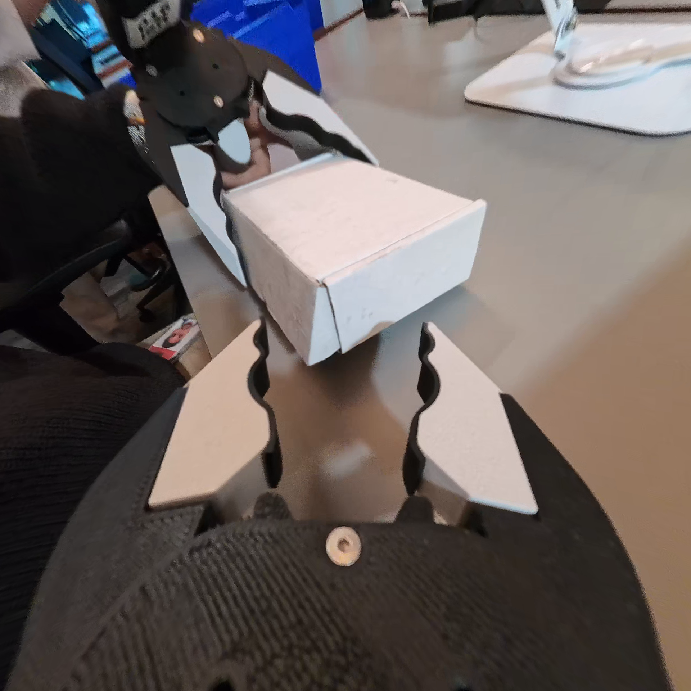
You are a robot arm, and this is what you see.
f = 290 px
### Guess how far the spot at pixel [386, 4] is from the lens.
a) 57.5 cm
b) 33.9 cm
a

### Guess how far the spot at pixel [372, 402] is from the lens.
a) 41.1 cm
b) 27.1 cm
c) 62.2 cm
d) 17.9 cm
d

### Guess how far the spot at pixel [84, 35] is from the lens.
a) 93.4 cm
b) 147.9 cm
b

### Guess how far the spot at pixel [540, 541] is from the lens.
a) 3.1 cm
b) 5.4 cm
b

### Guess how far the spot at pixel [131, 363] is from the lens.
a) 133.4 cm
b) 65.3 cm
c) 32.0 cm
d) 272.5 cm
c

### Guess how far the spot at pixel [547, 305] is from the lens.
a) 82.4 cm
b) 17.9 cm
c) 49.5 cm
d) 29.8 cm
b

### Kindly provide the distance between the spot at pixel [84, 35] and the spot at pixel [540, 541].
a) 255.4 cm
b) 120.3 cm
a

